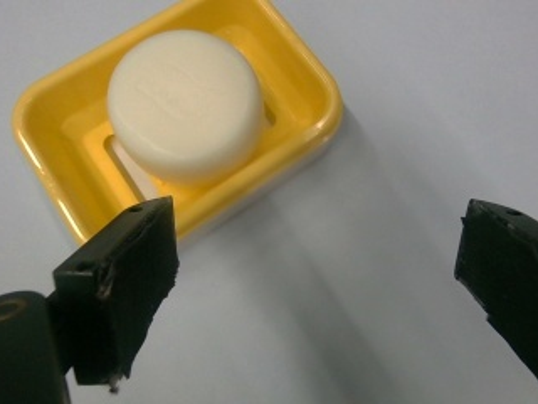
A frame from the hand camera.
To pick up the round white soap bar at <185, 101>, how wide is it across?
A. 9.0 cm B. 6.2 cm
B.

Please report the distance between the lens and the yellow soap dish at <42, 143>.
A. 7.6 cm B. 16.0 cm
B.

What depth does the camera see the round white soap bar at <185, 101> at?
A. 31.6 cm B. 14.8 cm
B.

